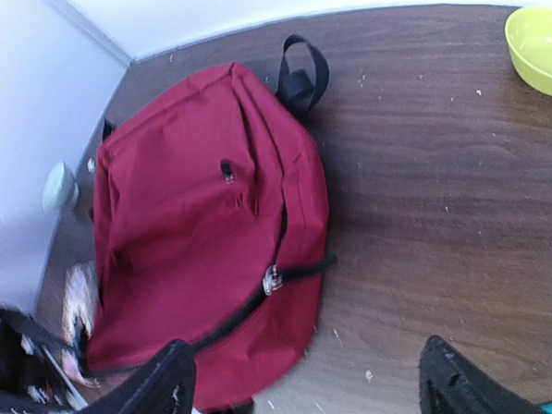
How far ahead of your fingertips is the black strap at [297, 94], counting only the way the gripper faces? 11.0 inches
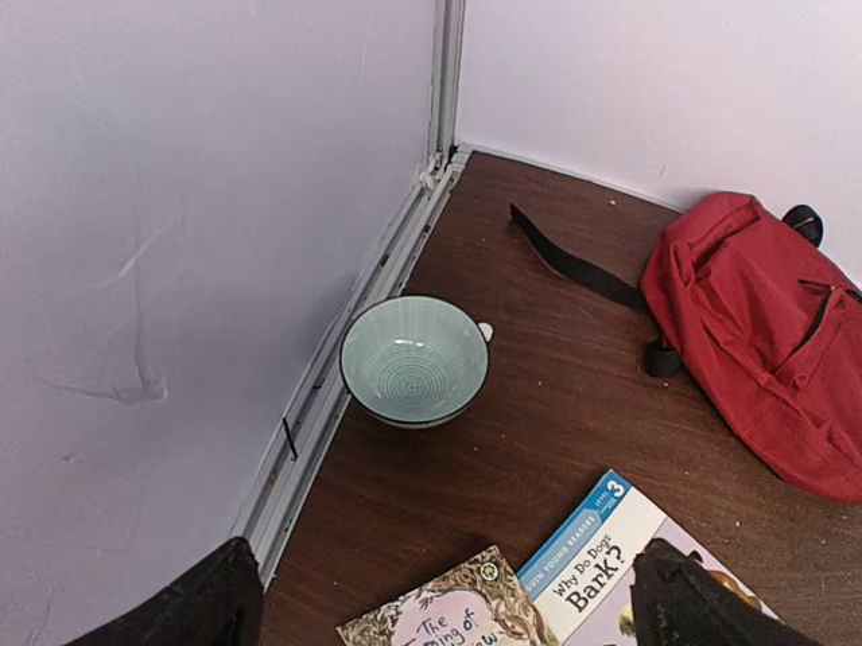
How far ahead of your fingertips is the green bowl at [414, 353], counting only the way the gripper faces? 10.8 inches
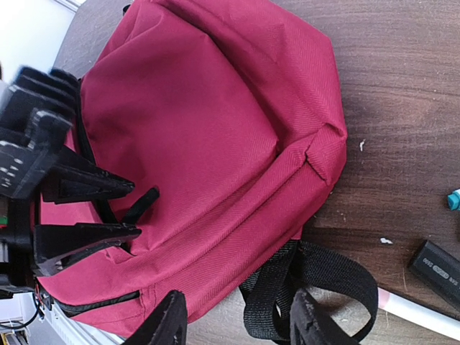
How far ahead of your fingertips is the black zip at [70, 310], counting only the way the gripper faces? 2.0 inches
